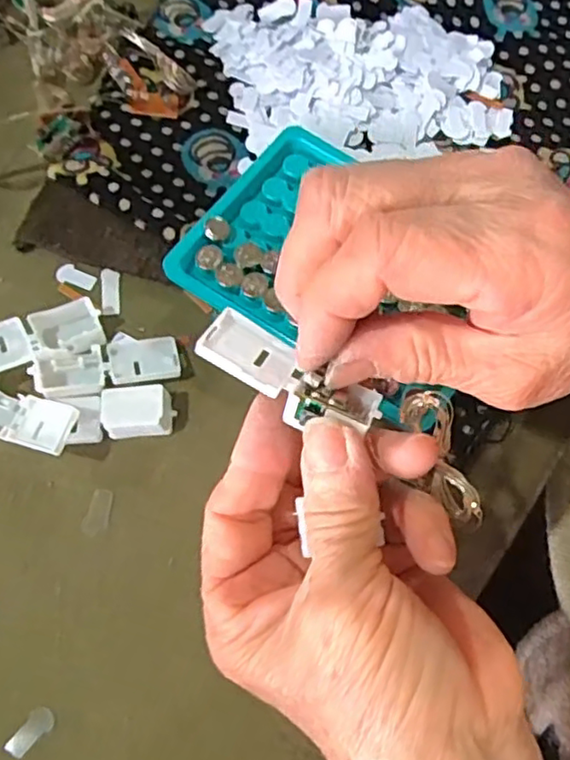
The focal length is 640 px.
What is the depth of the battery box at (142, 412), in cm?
25.6
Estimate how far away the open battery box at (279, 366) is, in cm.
19.1
